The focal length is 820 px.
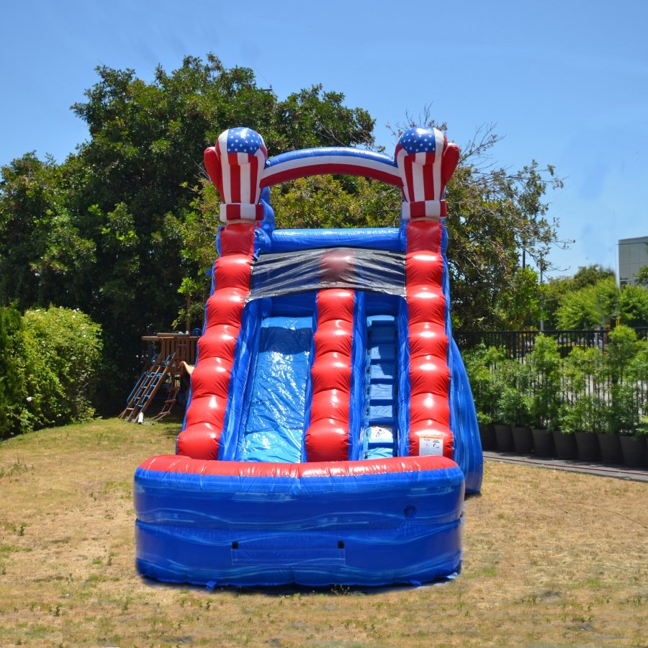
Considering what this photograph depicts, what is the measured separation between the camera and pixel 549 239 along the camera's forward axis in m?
16.2

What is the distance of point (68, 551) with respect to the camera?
7.32 metres

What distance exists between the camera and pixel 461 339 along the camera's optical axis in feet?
51.4

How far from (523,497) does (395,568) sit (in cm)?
401

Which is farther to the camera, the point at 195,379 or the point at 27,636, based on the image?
the point at 195,379

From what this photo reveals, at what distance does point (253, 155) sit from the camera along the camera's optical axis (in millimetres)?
9391

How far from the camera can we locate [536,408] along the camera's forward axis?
42.1ft

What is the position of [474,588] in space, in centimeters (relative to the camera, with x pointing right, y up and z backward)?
(110, -195, -605)

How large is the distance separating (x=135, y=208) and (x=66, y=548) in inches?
508

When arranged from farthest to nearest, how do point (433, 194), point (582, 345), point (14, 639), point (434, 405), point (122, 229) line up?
point (122, 229), point (582, 345), point (433, 194), point (434, 405), point (14, 639)

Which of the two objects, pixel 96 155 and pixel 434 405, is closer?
pixel 434 405

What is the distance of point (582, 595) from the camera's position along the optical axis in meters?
5.83

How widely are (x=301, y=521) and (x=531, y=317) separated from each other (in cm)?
1934

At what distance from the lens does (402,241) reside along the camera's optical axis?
938 cm

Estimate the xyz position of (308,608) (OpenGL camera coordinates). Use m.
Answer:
(-0.11, -1.94, -5.60)

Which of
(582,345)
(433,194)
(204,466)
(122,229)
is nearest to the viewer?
(204,466)

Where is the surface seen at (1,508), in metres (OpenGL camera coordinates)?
(-3.58, -2.05, -9.12)

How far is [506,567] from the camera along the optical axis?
6.63m

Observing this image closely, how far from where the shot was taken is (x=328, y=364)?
26.0 feet

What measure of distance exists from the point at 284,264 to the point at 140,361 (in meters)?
12.6

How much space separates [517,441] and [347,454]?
6724 millimetres

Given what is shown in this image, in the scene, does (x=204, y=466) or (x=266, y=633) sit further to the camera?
(x=204, y=466)

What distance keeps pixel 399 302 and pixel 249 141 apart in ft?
8.42
